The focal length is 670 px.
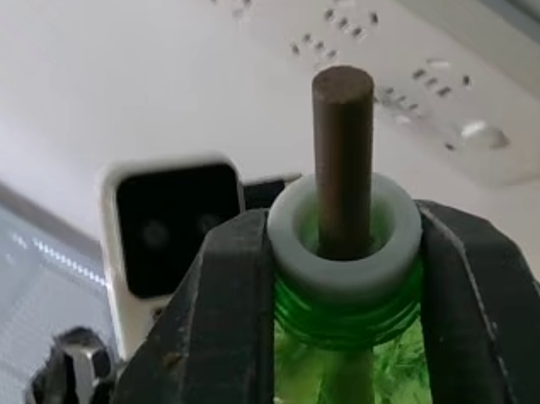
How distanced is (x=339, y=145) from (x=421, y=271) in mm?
23

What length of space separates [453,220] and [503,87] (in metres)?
0.174

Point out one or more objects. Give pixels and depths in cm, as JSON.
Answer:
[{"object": "white collar", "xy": [344, 280], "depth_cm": 8.5}, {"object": "brown wick", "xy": [339, 132], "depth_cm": 7.9}]

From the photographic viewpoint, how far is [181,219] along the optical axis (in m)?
0.222

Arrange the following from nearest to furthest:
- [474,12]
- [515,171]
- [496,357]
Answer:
[496,357], [474,12], [515,171]

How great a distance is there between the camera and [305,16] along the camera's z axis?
26.7 centimetres

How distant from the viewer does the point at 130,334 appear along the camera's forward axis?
225mm

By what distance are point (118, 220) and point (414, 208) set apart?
14.3cm

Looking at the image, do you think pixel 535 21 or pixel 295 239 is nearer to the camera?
pixel 295 239

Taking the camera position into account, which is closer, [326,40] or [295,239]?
[295,239]

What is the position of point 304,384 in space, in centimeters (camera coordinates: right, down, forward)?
(0.5, 2.6, 9.7)

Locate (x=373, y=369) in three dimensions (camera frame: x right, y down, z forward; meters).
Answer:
(0.015, 0.023, 0.094)

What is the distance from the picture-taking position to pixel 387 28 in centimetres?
24.9

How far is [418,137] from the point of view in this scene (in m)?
0.304

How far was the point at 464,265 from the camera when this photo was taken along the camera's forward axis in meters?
0.080

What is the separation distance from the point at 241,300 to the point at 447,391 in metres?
0.027

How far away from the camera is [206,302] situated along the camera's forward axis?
0.076m

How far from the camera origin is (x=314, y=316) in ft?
0.295
